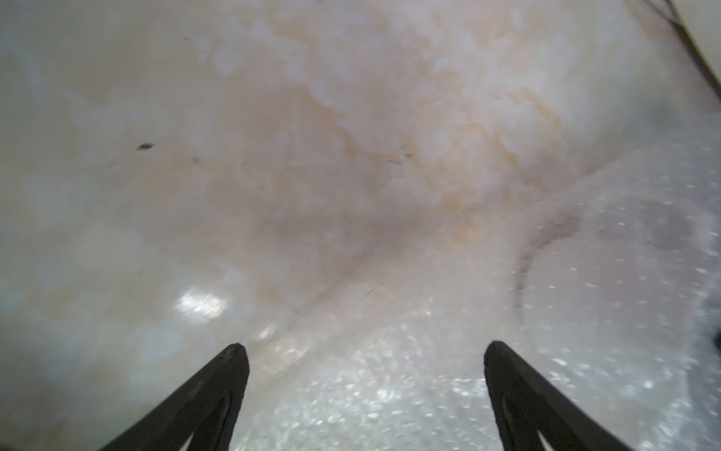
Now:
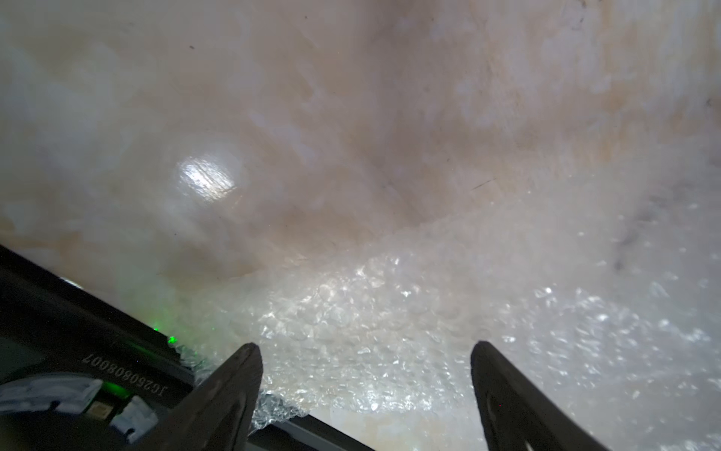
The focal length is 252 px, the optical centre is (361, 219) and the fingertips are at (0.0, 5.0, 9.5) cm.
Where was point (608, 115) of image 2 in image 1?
[451, 215]
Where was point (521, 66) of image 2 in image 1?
[370, 209]
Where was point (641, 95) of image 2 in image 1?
[469, 195]
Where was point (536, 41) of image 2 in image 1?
[374, 192]
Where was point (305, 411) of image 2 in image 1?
out of view
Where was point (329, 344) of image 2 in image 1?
out of view
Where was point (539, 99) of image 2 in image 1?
[392, 222]
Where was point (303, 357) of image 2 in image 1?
out of view
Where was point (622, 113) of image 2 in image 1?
[461, 210]
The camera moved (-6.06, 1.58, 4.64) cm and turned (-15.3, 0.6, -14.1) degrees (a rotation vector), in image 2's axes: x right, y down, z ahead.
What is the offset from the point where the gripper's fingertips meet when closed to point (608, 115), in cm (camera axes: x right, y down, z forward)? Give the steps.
Match in image 1: (451, 215)
Lens distortion: small
Corrected for the turn = (451, 215) rotated by (15.3, -0.6, 14.1) degrees = (457, 169)
Disparity in x = 457 − 608 = -151 px
Pixels from centre = 457 − 361 = 96 px
Depth = (focal length × move right − pixels from centre × move ahead) / disparity = (252 × (-6.06) − 96 × 4.64) / (-151) = (-1527.12 − 445.44) / (-151) = -1972.56 / (-151) = 13.1 cm
Right of the camera ≈ 12.9 cm
Down from the camera ≈ -5.1 cm
Offset = (right, down, depth) − fingertips = (12.9, -5.1, 13.1) − (0.0, 5.0, 9.5) = (12.9, -10.1, 3.6) cm
Would closing now pinch that exact spot? no
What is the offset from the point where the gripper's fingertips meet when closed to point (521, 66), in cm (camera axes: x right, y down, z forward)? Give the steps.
Match in image 1: (370, 209)
Lens distortion: small
Corrected for the turn = (370, 209) rotated by (15.3, -0.6, 14.1) degrees = (379, 142)
Disparity in x = 379 − 521 = -142 px
Pixels from centre = 379 − 361 = 18 px
Depth = (focal length × move right − pixels from centre × move ahead) / disparity = (252 × (-6.06) − 18 × 4.64) / (-142) = (-1527.12 − 83.52) / (-142) = -1610.64 / (-142) = 11.3 cm
Right of the camera ≈ 7.2 cm
Down from the camera ≈ -6.4 cm
Offset = (right, down, depth) − fingertips = (7.2, -6.4, 11.3) − (0.0, 5.0, 9.5) = (7.2, -11.4, 1.8) cm
Would closing now pinch that exact spot? no
